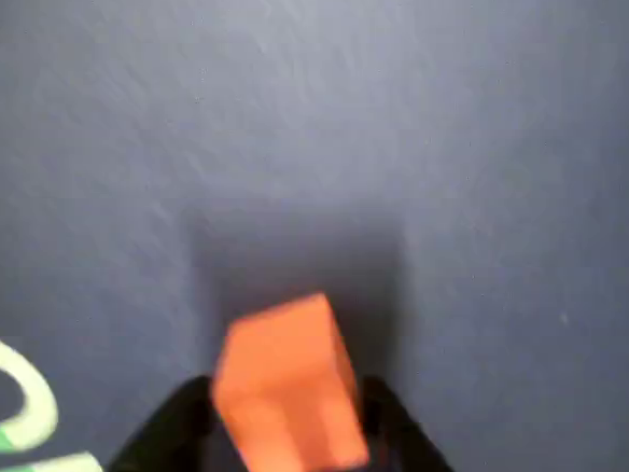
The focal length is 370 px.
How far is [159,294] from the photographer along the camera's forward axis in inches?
3.43

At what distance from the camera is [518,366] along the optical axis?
0.319 feet

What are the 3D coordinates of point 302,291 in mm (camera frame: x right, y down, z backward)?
(-3, 13, -88)

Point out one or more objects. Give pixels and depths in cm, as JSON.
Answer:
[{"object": "lettering", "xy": [40, 410], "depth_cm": 9.9}]

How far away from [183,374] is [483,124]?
0.297 ft

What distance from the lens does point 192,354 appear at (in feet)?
0.306

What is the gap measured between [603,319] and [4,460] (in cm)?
16.9

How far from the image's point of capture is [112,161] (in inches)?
2.98

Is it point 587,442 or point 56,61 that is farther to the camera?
point 587,442

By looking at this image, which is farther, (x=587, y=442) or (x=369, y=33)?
(x=587, y=442)

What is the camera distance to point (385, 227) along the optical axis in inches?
3.24

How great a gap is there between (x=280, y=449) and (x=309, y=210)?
4.7 centimetres

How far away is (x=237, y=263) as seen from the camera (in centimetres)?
8.5

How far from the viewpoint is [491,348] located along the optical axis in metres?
0.095

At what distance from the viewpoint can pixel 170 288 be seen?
87 mm

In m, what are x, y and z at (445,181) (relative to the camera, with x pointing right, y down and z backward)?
(0.028, -0.011, -0.079)

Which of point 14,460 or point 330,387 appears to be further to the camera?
point 14,460
